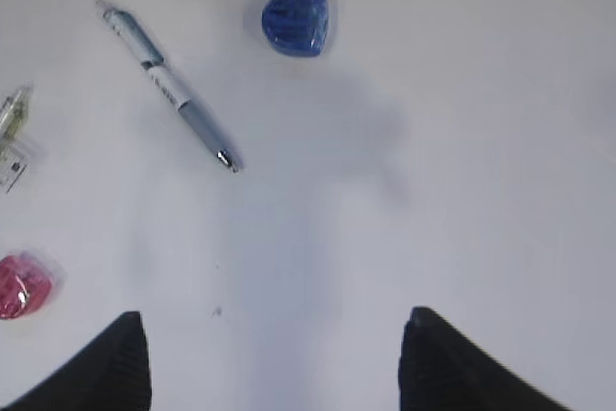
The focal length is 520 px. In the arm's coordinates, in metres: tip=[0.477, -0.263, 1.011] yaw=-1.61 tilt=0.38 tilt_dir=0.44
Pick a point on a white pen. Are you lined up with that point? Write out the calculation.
White pen: pixel (118, 19)
Spot straight below the gripper: (326, 222)
Gap right in the image ≈ -0.138 m
Gap up in the image ≈ 0.134 m
Image right, in the arm's axes = (cos(yaw), sin(yaw)) = (cos(-1.61), sin(-1.61)) = (-0.039, -0.999)
Image up, in the arm's axes = (-sin(yaw), cos(yaw)) = (0.999, -0.039)
Move = gap right × image right + gap up × image up = -0.138 × (-0.039, -0.999) + 0.134 × (0.999, -0.039) = (0.139, 0.133) m
Goal = tip + move = (0.477, -0.263) + (0.139, 0.133) = (0.616, -0.130) m
Distance to move = √(0.139² + 0.133²) = 0.192 m
Lined up (within 0.02 m)? 0.192 ≥ 0.02, so no
